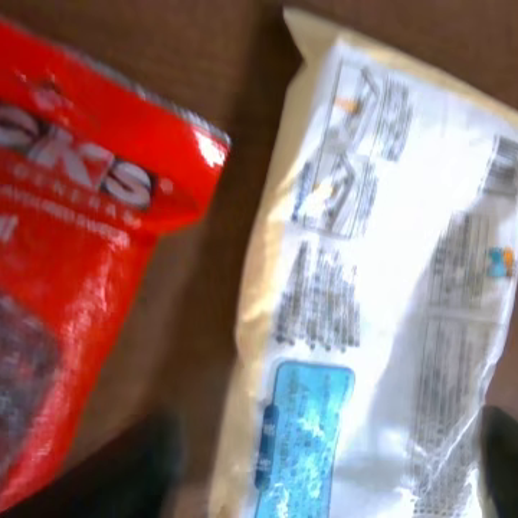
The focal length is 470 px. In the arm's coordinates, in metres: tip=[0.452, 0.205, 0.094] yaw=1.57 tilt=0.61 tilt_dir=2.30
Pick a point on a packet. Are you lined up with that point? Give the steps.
Packet: pixel (386, 245)
Going straight down, the gripper lands at: (211, 337)
Error right in the picture ≈ 0.059 m
Error up in the picture ≈ 0.037 m
Picture right, in the arm's axes = (cos(yaw), sin(yaw)) = (cos(1.57), sin(1.57)) = (0.001, 1.000)
Picture up, in the arm's axes = (-sin(yaw), cos(yaw)) = (-1.000, 0.001)
Move = error right × picture right + error up × picture up = 0.059 × (0.001, 1.000) + 0.037 × (-1.000, 0.001) = (-0.037, 0.059) m
Goal = tip + move = (0.452, 0.205) + (-0.037, 0.059) = (0.415, 0.264) m
Length of the move = √((-0.037)² + 0.059²) = 0.070 m
Lined up (within 0.02 m)? 0.070 ≥ 0.02, so no
